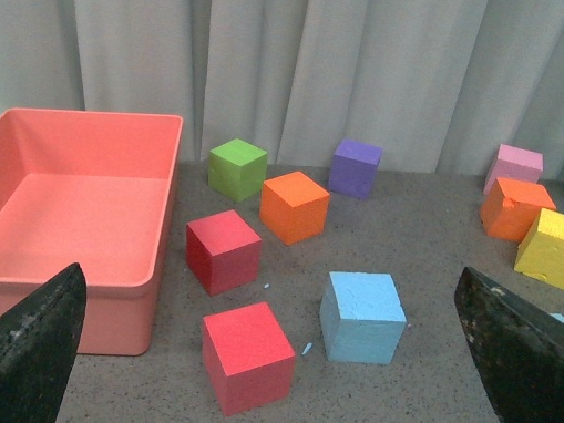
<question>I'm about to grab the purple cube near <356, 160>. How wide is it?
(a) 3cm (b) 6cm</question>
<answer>b</answer>
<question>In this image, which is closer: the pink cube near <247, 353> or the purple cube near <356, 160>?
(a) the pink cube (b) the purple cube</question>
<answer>a</answer>
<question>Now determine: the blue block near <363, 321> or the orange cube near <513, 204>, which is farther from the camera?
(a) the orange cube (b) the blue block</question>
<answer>a</answer>
